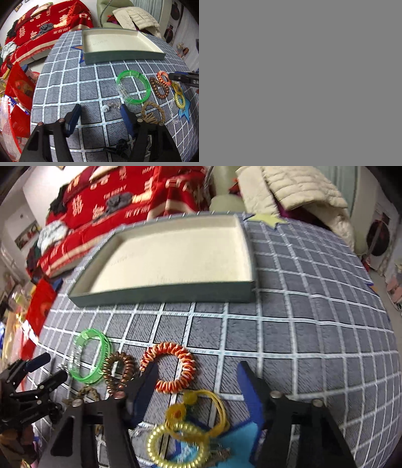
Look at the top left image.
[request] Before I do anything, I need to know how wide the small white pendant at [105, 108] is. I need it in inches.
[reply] approx. 0.5 inches
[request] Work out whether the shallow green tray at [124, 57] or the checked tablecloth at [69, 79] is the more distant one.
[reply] the shallow green tray
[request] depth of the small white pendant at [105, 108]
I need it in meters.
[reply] approx. 0.125 meters
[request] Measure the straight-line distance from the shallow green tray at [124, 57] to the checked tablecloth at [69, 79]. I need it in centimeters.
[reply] approx. 14.5 centimeters
